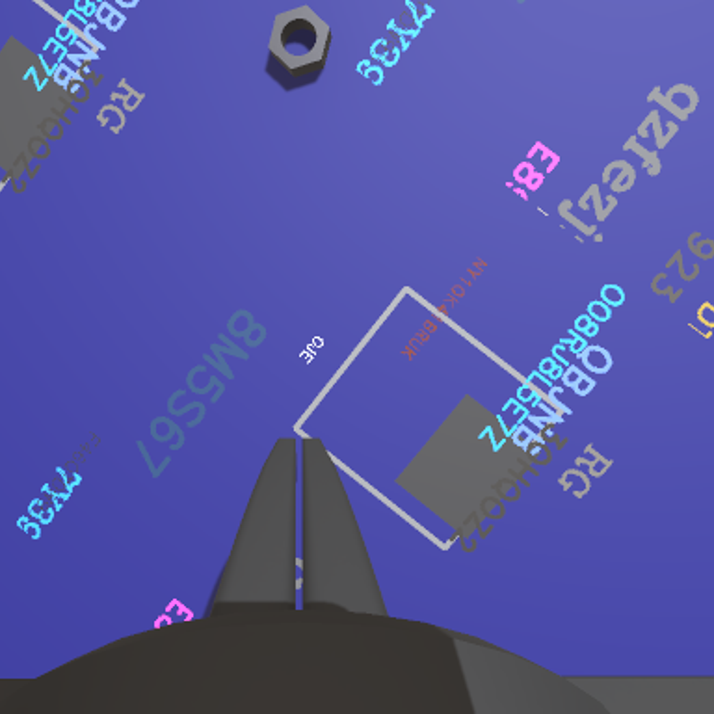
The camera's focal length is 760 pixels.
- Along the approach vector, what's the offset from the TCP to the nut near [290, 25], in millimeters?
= 142
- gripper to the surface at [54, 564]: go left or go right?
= left
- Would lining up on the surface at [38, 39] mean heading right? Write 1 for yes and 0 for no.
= 0
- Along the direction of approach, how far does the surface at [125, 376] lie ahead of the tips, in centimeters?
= 9.5
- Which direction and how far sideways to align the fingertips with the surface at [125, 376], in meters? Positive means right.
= -0.056
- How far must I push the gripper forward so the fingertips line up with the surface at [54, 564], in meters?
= 0.063
